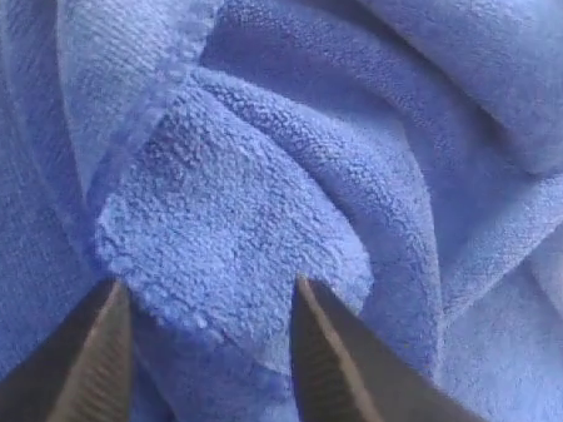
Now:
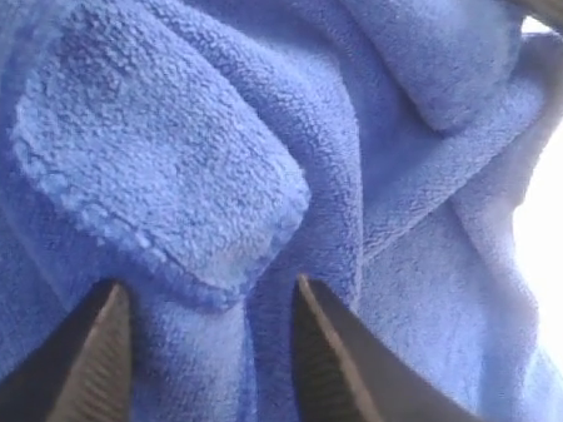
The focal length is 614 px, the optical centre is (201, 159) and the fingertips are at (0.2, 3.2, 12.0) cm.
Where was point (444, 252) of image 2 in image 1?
[522, 313]
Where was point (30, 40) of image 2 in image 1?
[125, 144]
